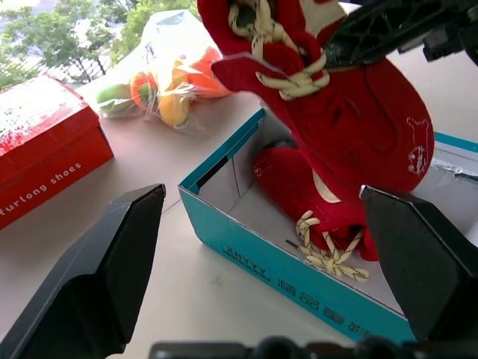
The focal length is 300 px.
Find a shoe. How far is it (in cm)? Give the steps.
Location: (282, 172)
Endpoints: (275, 147), (352, 250)
Size in the image = √((352 − 275)² + (250 − 147)²) = 129 px
Actual size ≈ 11.5 cm
Depth = focal length × actual size / size in the image = 300 × 11.5 / 129 = 26.7 cm
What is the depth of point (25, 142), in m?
0.314
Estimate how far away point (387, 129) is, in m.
0.168
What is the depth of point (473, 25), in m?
0.146
